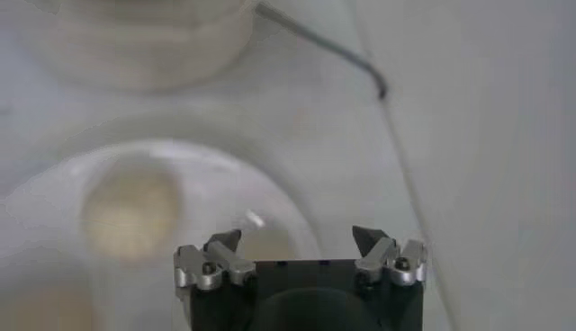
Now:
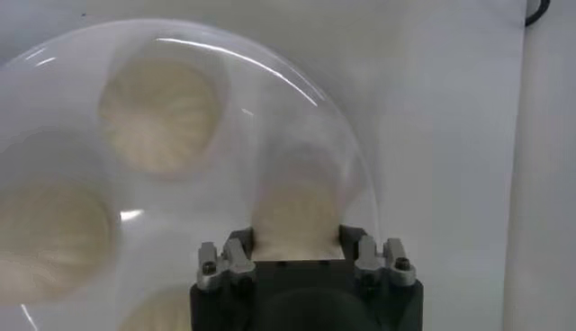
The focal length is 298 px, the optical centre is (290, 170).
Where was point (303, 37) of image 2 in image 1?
[232, 134]
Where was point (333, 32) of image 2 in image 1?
[253, 127]
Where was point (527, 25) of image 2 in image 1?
[381, 98]
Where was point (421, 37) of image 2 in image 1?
[315, 118]
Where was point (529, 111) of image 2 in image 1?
[404, 151]
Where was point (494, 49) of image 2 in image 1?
[366, 117]
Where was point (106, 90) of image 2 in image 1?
[85, 200]
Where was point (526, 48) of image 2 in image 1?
[386, 112]
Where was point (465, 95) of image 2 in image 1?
[358, 150]
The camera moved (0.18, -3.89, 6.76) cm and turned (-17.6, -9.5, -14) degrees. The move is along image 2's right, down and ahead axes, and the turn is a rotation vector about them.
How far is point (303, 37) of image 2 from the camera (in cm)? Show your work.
Match in image 1: (232, 134)
Lens distortion: small
Corrected for the turn = (232, 134) rotated by (17.6, 9.5, 14) degrees = (302, 28)
Parallax in y = 28 - 37 = -9 px, too small to triangulate
Depth ~ 25.2 cm
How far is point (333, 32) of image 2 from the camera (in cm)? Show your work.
Match in image 1: (253, 127)
Lens distortion: small
Corrected for the turn = (253, 127) rotated by (17.6, 9.5, 14) degrees = (326, 25)
Parallax in x = 326 - 333 = -7 px, too small to triangulate
Depth ~ 25.7 cm
